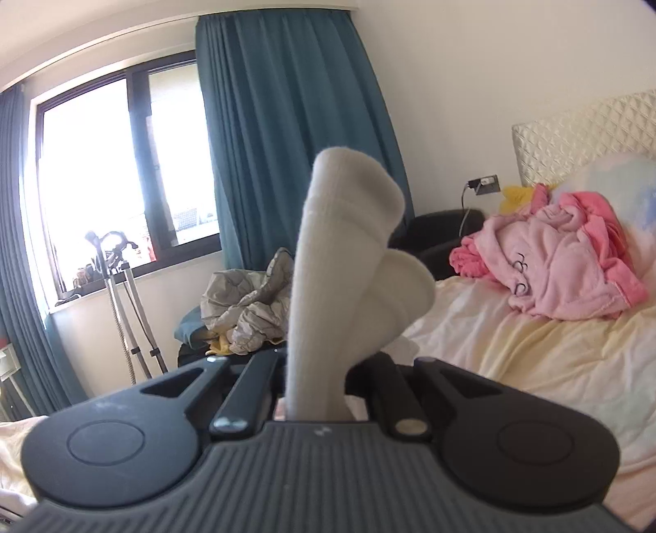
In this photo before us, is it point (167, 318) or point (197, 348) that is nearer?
point (197, 348)

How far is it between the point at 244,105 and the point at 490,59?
4.413 ft

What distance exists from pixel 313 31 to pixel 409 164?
3.827 feet

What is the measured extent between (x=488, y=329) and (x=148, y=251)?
1.795 metres

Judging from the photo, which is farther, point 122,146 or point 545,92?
point 122,146

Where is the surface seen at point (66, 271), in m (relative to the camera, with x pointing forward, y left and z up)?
(1.480, 1.655, -0.050)

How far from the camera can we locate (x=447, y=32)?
3.733ft

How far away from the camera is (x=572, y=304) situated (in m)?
0.402

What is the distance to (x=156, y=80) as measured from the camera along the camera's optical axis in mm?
1567

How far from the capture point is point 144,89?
1538 mm

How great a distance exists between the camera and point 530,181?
1002 mm

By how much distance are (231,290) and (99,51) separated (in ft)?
6.131

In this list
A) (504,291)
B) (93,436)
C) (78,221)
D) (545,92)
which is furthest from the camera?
(78,221)

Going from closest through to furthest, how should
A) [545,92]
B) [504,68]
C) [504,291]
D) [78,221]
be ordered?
[504,291], [545,92], [504,68], [78,221]

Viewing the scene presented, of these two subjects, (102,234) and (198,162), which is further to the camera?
(198,162)

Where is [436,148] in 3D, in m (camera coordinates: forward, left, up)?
(1.597, -0.667, 0.666)

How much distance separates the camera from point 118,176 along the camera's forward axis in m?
1.557

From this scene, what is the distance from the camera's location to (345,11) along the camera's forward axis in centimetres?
173.3

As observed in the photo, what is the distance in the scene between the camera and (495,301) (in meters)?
0.590

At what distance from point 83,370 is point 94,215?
0.958 m

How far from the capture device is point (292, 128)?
1.658 meters

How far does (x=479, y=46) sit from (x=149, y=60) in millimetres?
1975

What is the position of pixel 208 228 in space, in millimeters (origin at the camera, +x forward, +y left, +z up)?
(1743, 670, 209)
